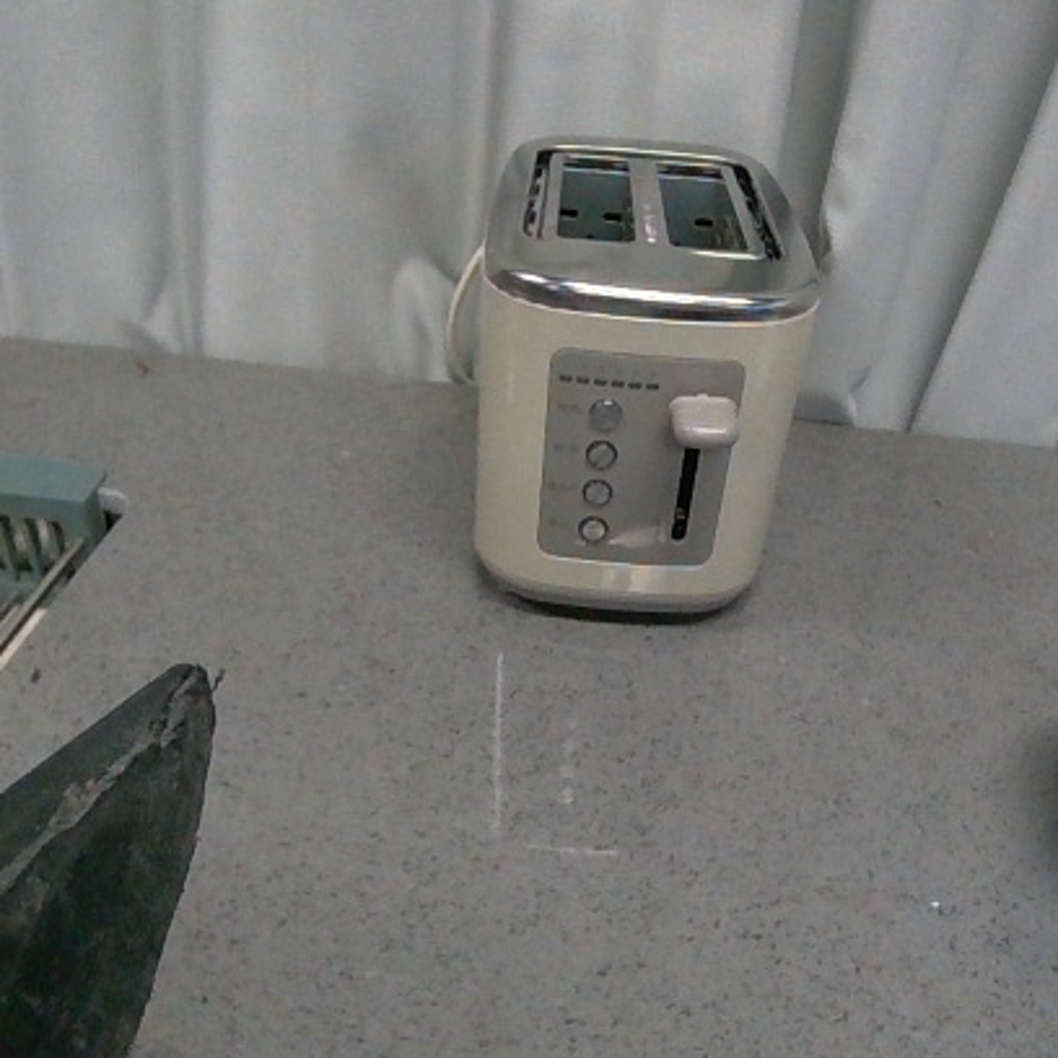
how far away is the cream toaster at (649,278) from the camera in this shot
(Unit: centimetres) Approx. 43.8cm
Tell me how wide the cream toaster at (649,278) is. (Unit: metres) Approx. 0.142m
